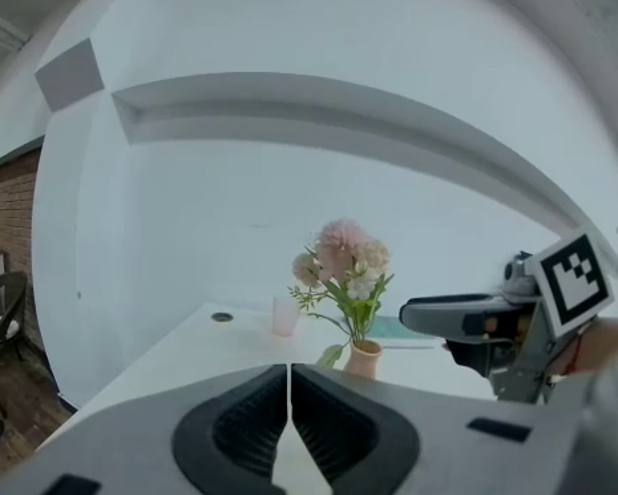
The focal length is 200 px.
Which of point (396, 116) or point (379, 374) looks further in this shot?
point (396, 116)

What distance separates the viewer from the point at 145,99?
514mm

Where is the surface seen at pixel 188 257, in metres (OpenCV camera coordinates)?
(-0.425, 0.031, 0.630)

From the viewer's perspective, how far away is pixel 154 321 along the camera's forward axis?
627 mm

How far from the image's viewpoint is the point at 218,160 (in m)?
0.62

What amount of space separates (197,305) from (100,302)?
40.1 centimetres

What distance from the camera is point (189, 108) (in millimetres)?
602

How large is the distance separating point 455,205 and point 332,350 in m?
0.76

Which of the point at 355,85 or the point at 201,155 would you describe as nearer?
the point at 355,85

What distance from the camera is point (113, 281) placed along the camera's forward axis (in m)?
0.57

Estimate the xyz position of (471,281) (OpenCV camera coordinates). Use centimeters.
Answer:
(68.3, 13.0, 72.8)

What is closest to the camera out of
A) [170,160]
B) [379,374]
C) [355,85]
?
[379,374]

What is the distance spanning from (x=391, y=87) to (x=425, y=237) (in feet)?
1.67

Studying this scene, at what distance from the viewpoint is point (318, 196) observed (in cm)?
65.9

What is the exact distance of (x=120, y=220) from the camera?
591mm

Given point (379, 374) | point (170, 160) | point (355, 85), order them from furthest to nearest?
1. point (170, 160)
2. point (355, 85)
3. point (379, 374)

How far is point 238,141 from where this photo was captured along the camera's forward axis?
2.060 feet

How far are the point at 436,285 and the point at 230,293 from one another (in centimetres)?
77.0

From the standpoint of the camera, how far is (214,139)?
2.032 feet

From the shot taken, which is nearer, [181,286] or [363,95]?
[363,95]

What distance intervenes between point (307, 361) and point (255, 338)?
0.15 metres

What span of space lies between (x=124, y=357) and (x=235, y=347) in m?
0.72

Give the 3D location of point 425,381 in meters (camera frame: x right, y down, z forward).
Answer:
(0.272, 0.294, 0.372)
